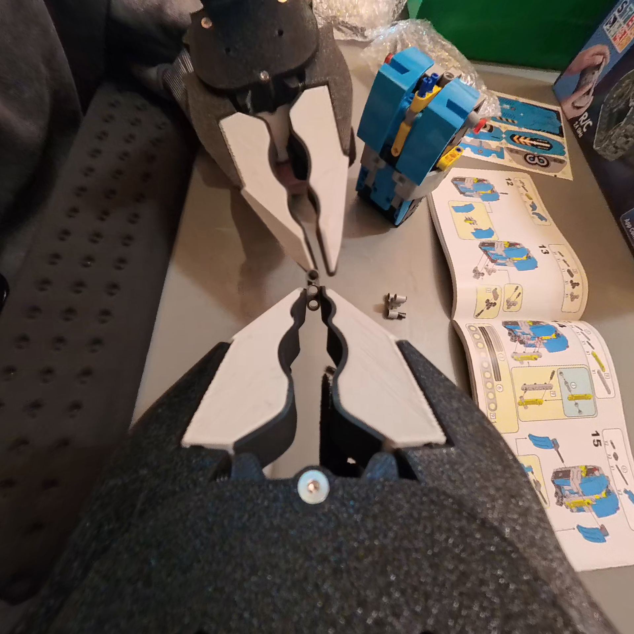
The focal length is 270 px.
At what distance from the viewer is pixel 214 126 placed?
15.0cm

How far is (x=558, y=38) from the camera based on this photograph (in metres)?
0.350

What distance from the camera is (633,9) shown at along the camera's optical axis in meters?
0.277

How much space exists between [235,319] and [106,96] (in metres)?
0.255

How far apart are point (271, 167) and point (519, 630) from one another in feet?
0.598

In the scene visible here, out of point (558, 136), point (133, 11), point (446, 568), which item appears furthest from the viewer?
point (558, 136)

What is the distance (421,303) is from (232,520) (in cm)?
23.3

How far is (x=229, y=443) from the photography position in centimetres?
6.3

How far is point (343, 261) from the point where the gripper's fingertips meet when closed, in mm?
109

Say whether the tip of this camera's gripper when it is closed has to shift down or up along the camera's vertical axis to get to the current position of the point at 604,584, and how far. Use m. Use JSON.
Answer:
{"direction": "down", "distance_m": 0.203}

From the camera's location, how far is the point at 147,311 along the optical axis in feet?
0.680

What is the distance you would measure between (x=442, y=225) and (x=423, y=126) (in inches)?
4.54

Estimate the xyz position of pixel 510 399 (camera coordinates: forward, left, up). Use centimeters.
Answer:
(21.2, -15.5, -6.6)

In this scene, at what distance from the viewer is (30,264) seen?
198 mm

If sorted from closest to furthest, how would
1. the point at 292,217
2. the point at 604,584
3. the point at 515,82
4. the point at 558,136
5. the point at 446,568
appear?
the point at 446,568
the point at 292,217
the point at 604,584
the point at 558,136
the point at 515,82

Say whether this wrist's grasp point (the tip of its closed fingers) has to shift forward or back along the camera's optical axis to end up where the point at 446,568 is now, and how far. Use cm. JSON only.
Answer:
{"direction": "back", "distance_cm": 11.1}

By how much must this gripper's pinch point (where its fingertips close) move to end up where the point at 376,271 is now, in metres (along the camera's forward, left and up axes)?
(0.099, -0.058, 0.028)

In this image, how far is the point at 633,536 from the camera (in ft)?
0.646

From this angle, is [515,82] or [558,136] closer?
[558,136]

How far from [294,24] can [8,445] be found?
295mm

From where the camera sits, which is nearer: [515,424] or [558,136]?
[515,424]

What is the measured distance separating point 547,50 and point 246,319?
1.774 feet

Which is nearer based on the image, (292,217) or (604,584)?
(292,217)

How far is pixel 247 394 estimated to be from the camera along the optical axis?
0.075 metres

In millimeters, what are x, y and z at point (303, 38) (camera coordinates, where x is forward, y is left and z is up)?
(145, 7, 151)

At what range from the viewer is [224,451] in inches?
2.44

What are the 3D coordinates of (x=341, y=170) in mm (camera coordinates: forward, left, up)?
(147, -14, 81)
